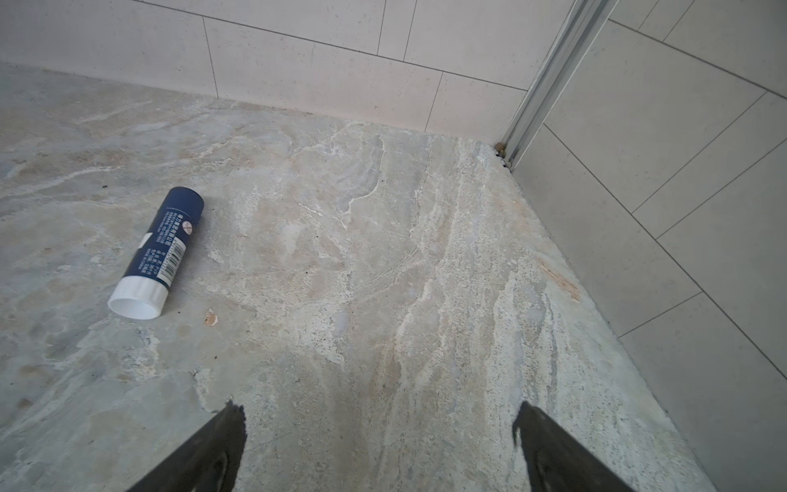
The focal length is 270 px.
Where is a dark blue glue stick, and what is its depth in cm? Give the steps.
Pixel: (157, 251)
Endpoints: (128, 317), (197, 193)
Apparent size = √((197 - 128)² + (317 - 193)²) = 142 px
Real size ≈ 9.9 cm
Distance = focal length · real size / apparent size = 270 · 9.9 / 142 = 18.8 cm
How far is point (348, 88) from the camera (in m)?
0.400
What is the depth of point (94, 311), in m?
0.175
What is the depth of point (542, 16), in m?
0.359
